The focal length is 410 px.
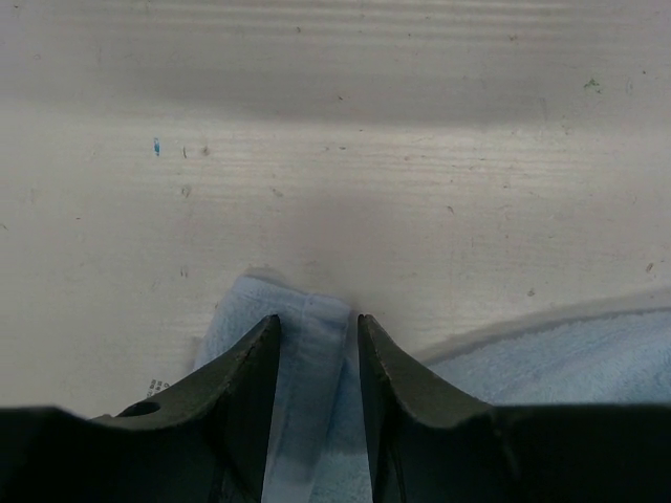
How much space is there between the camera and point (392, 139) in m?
0.146

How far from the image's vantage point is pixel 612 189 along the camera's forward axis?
0.477 ft

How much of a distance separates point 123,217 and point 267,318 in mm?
69

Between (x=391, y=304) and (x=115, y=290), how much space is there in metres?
0.105

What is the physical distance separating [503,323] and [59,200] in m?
0.173

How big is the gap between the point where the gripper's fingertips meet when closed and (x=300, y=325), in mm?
9

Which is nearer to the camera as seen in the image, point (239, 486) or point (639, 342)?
point (239, 486)

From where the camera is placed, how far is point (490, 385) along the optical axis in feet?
0.503

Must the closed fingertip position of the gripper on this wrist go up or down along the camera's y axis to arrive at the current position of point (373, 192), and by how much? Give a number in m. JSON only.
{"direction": "up", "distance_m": 0.047}

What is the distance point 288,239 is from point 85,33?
0.104m

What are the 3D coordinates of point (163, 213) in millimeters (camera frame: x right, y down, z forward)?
(-67, -16, 152)

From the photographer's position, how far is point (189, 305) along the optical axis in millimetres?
155

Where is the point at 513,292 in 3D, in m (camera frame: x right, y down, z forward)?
(0.063, 0.014, 0.150)

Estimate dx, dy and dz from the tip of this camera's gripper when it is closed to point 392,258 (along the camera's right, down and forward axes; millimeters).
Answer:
(27, -23, 2)

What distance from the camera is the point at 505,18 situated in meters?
0.140

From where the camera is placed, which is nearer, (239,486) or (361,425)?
(239,486)

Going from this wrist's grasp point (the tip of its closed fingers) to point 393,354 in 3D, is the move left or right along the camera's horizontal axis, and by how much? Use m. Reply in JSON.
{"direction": "right", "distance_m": 0.021}

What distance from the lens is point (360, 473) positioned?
0.158 m

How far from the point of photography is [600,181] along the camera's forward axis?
14.5cm

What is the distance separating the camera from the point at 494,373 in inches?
6.03

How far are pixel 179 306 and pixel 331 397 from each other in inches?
2.65

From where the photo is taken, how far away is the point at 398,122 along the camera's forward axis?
145 mm

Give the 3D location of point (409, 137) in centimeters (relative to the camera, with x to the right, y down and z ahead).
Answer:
(2.4, -4.2, 14.6)

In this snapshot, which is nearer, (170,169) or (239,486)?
(239,486)

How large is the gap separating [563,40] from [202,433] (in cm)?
16.2
